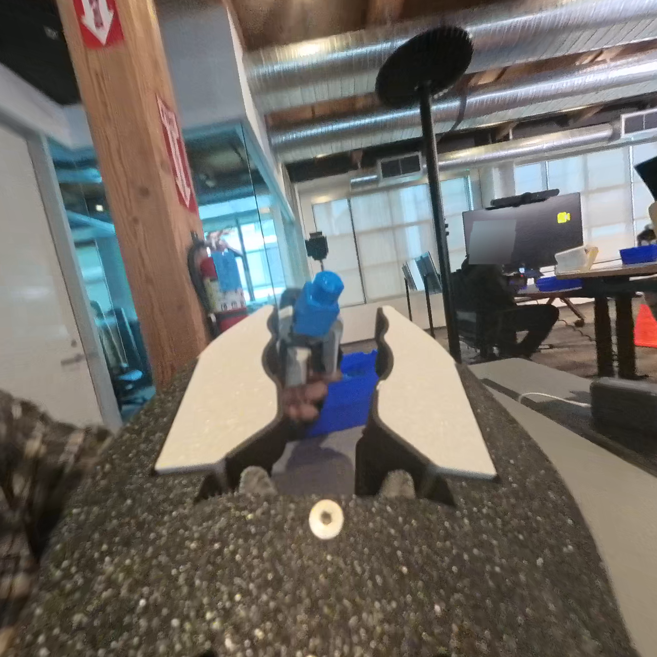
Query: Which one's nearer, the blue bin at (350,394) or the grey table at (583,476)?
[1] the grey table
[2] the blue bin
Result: 1
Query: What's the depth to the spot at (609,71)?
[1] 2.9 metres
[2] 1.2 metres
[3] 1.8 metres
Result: 1
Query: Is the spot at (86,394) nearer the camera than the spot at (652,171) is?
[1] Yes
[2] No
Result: 2
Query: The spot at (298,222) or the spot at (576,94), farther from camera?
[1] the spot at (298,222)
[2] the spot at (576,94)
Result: 1
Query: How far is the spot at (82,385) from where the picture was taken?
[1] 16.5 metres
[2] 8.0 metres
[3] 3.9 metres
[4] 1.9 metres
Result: 4
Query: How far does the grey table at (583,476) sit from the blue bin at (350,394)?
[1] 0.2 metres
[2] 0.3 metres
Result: 2
